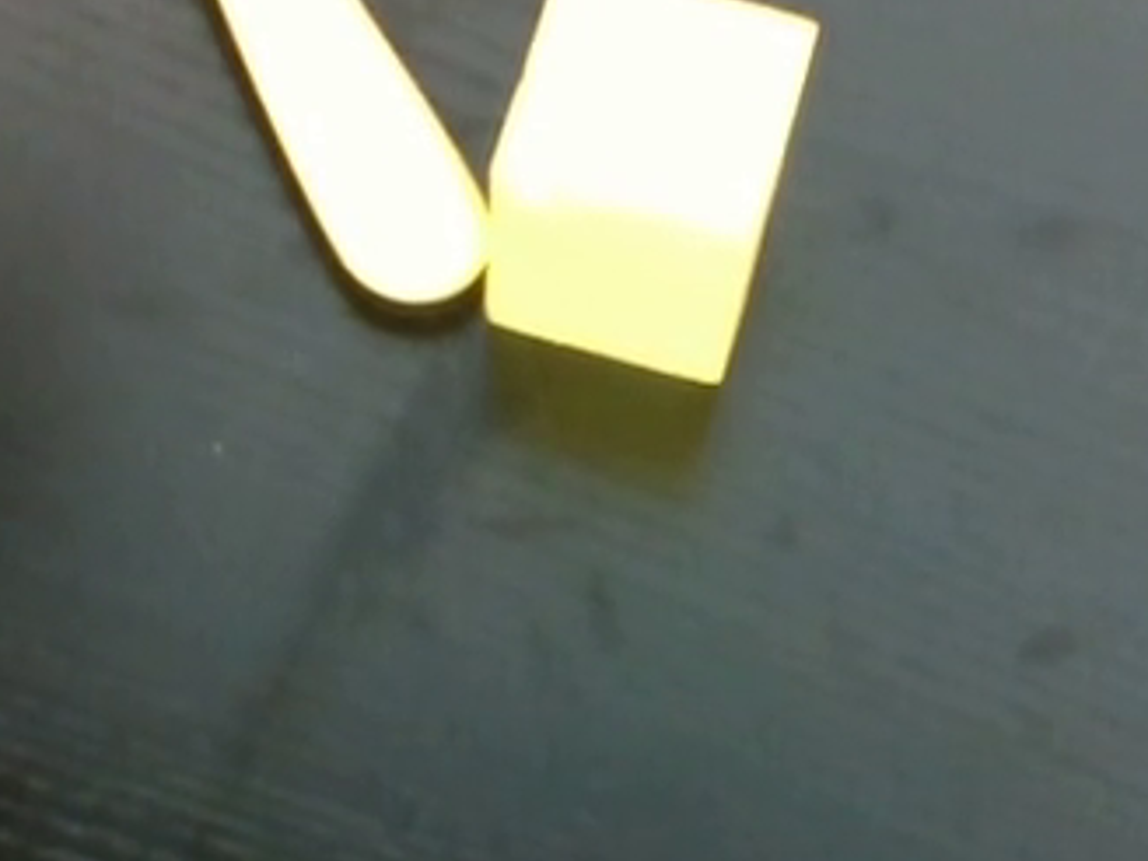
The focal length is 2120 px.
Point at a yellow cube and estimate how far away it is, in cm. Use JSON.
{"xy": [656, 110], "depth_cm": 27.5}
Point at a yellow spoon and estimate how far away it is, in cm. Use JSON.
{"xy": [390, 190], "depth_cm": 30.6}
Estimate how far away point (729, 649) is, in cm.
28.8
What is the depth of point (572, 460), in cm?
29.7
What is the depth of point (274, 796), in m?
0.28
